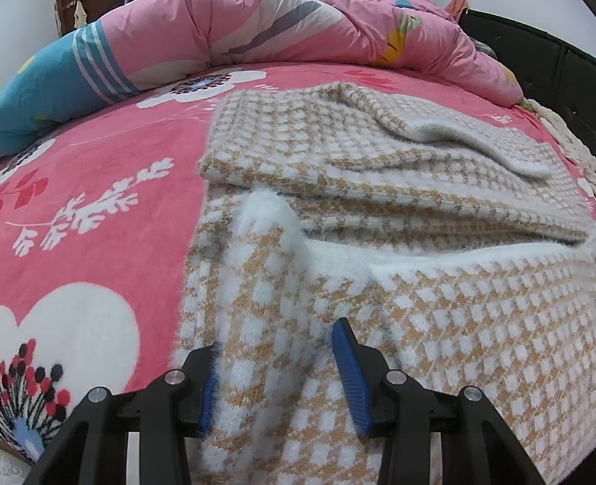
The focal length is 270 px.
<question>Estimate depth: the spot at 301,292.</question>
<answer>About 11.2 cm.</answer>
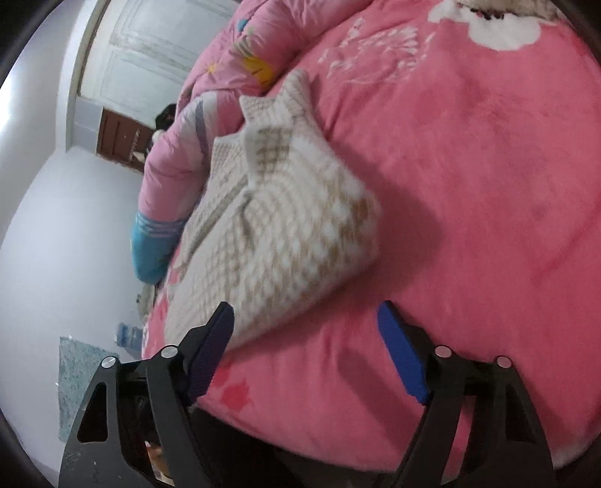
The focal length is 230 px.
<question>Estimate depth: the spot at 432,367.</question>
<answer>About 6.5 cm.</answer>
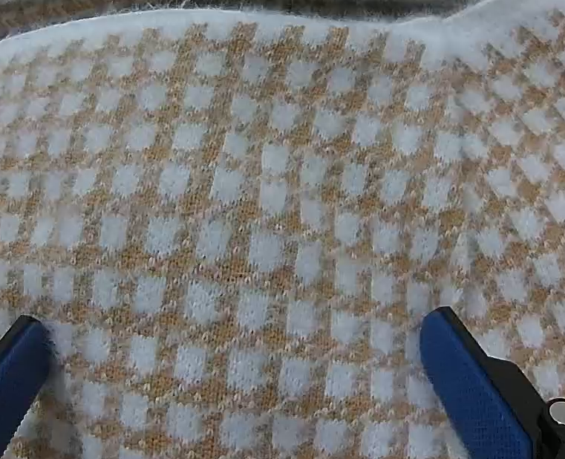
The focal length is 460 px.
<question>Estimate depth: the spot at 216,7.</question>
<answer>About 12.5 cm.</answer>
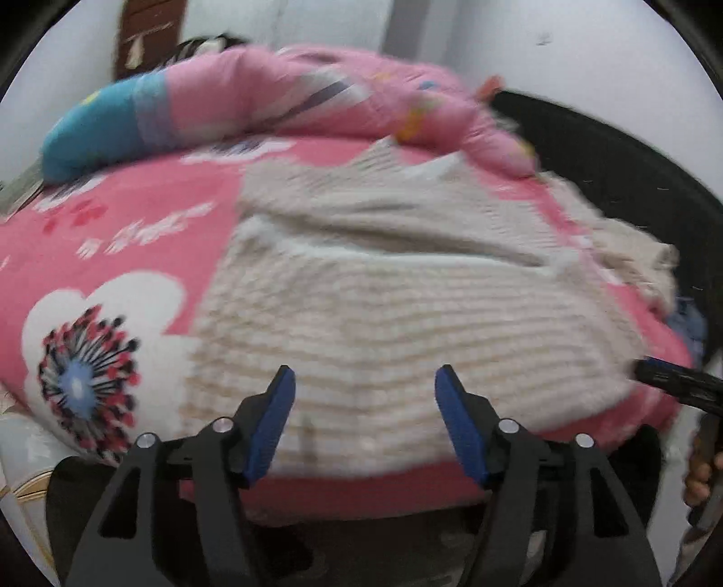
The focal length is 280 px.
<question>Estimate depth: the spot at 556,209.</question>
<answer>About 63.7 cm.</answer>
